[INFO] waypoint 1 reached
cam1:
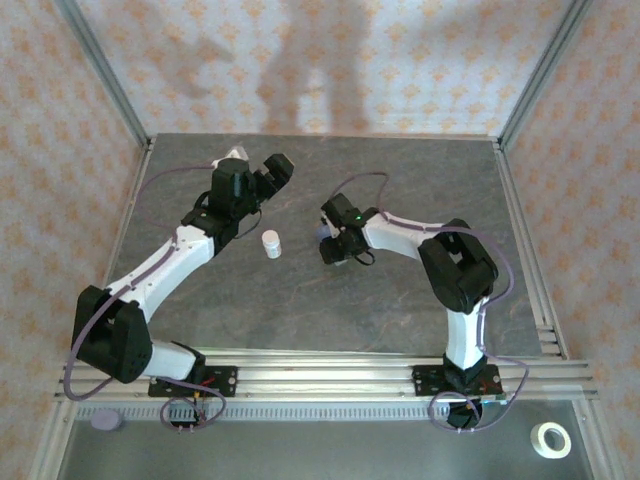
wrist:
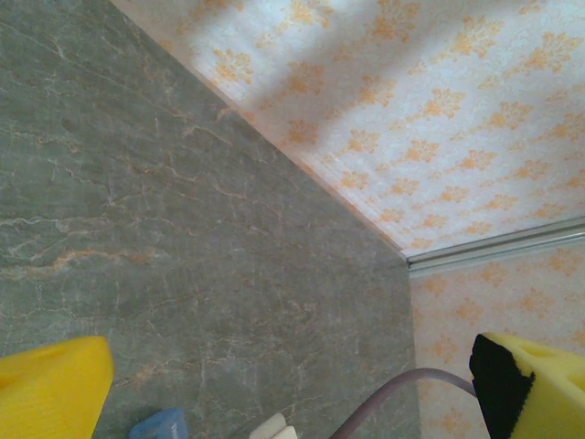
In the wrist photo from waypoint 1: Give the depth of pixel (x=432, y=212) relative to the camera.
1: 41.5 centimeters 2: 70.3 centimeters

2

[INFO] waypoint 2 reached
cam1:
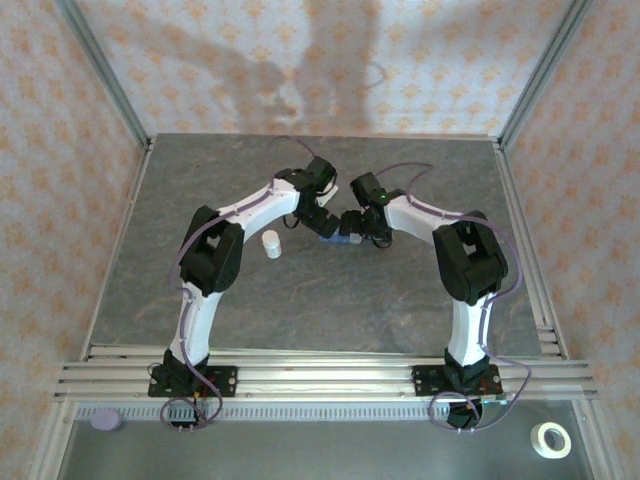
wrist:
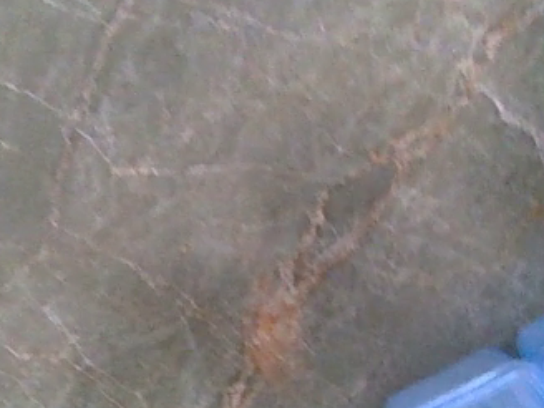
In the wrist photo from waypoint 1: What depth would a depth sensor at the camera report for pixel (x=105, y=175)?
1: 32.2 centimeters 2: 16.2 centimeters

1

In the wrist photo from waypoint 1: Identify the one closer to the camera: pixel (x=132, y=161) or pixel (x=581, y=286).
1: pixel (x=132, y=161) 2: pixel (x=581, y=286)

1

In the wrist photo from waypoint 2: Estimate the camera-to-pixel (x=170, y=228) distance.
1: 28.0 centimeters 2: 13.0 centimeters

2

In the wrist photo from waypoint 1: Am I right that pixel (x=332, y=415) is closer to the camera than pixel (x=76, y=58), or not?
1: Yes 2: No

2

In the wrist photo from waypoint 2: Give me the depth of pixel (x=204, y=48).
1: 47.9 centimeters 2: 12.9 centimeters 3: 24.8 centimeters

2

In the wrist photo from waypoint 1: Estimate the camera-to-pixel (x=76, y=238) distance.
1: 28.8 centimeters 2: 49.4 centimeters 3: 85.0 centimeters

1

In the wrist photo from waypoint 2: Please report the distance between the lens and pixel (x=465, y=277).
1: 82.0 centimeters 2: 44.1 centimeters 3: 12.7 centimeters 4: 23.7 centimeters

3

